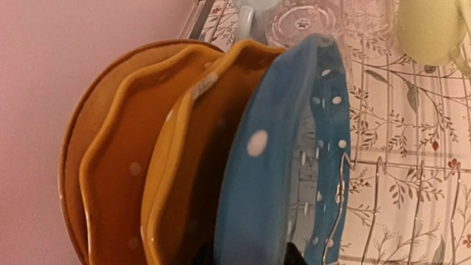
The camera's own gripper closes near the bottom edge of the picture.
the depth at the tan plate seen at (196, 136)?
~10 cm
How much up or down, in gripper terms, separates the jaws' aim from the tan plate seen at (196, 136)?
up: 4 cm
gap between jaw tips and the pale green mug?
~24 cm
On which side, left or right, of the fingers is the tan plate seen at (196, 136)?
left
